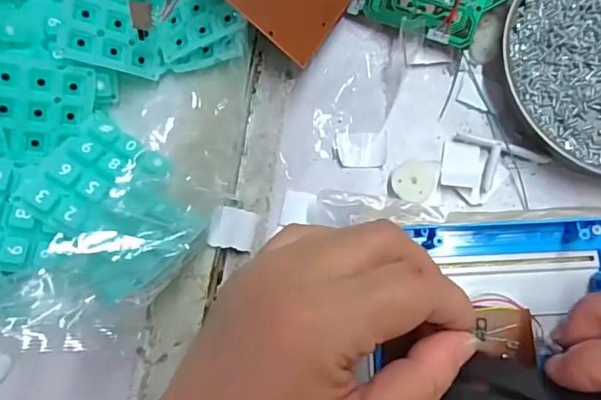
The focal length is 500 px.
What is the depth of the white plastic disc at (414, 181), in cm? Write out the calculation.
Opposite edges: (388, 181), (438, 181)
True size ≈ 2.7 cm
Size in the image = 438 - 388 = 50 px
Depth = focal length * true size / size in the image = 500 * 2.7 / 50 = 27.0 cm
